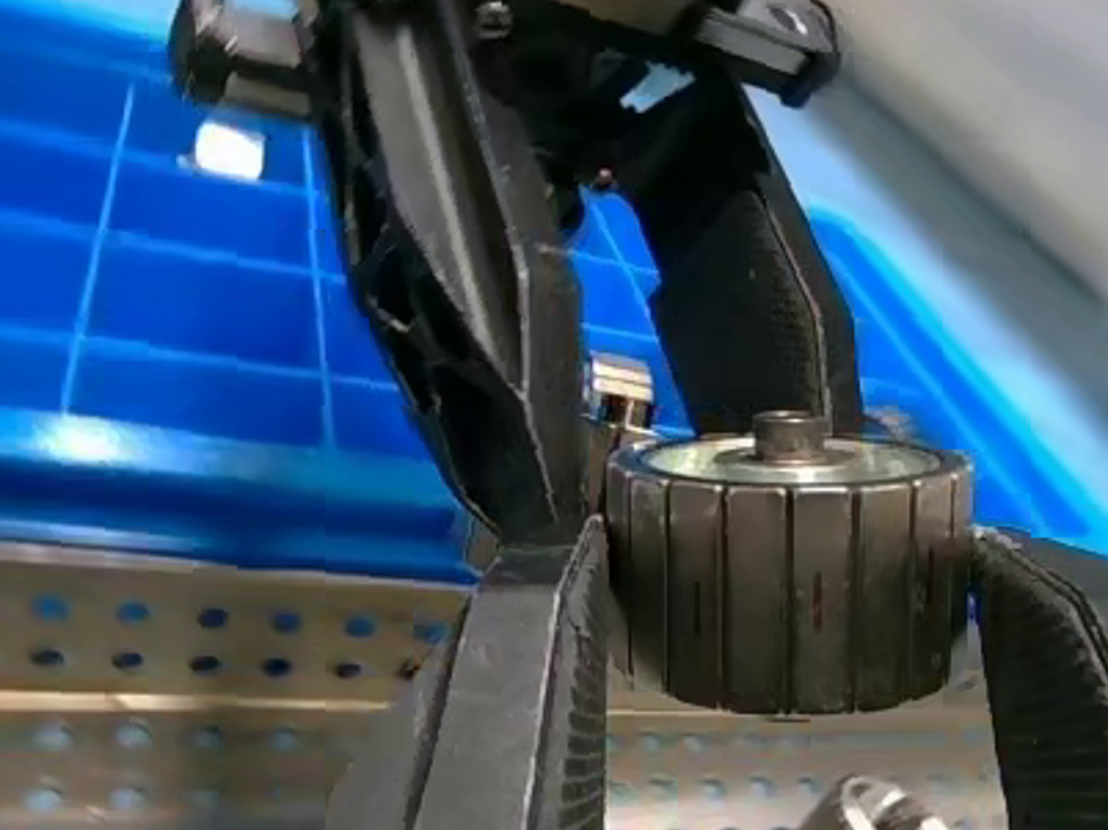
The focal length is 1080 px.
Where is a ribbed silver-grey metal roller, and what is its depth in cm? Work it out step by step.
Position in the image: (784, 558)
Edge pixels: (789, 415), (789, 712)
Apparent size = 712 - 415 = 297 px
Actual size ≈ 2.8 cm
Depth = focal length * actual size / apparent size = 1080 * 2.8 / 297 = 10.2 cm
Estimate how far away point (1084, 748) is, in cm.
7.2
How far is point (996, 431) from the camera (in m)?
0.381
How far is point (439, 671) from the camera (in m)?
0.071
